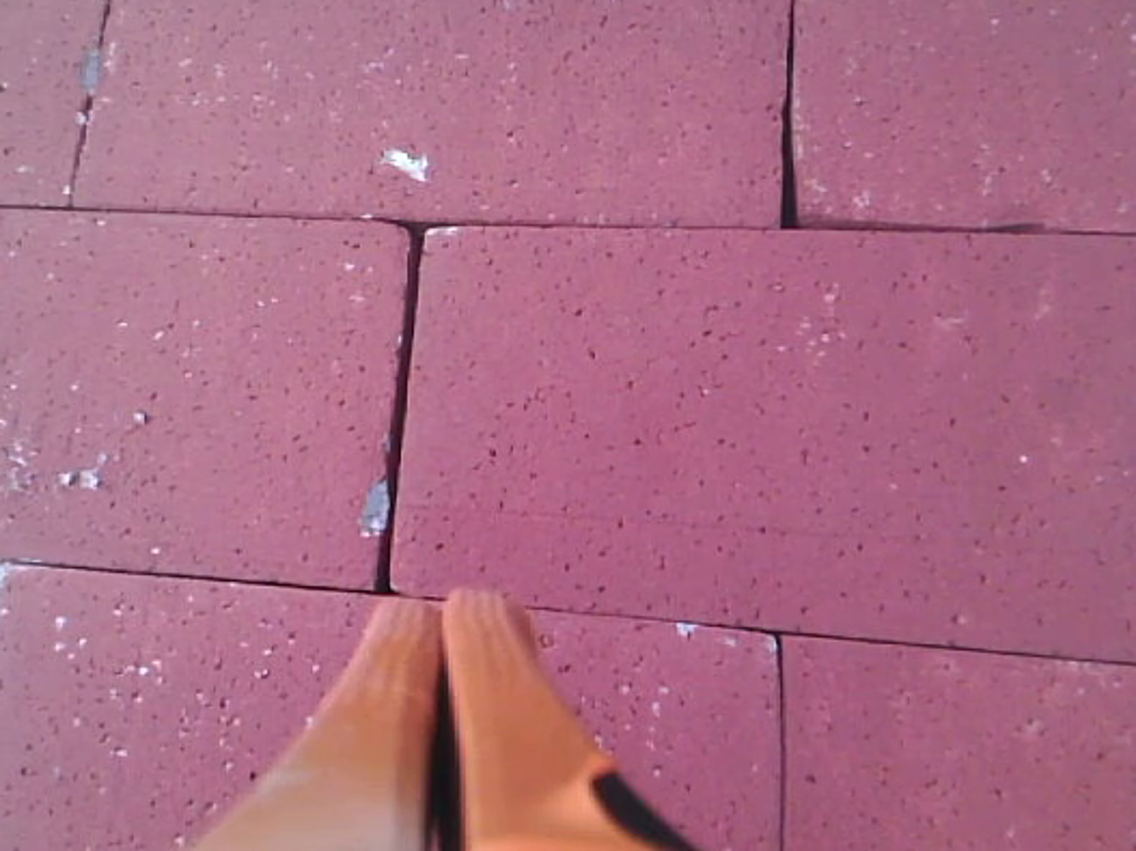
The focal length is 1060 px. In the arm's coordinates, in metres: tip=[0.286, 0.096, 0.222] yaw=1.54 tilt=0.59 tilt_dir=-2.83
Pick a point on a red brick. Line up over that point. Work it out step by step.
Red brick: pixel (576, 70)
Spot straight below the gripper: (583, 637)
Gap right in the picture ≈ -0.003 m
Gap up in the picture ≈ 0.182 m
Picture right, in the arm's axes = (cos(yaw), sin(yaw)) = (cos(1.54), sin(1.54)) = (0.031, 1.000)
Picture up, in the arm's axes = (-sin(yaw), cos(yaw)) = (-1.000, 0.031)
Move = gap right · picture right + gap up · picture up = -0.003 · (0.031, 1.000) + 0.182 · (-1.000, 0.031) = (-0.182, 0.003) m
Goal = tip + move = (0.286, 0.096) + (-0.182, 0.003) = (0.104, 0.099) m
Length of the move = √((-0.182)² + 0.003²) = 0.182 m
Lined up before moving (within 0.02 m)? 0.182 ≥ 0.02, so no
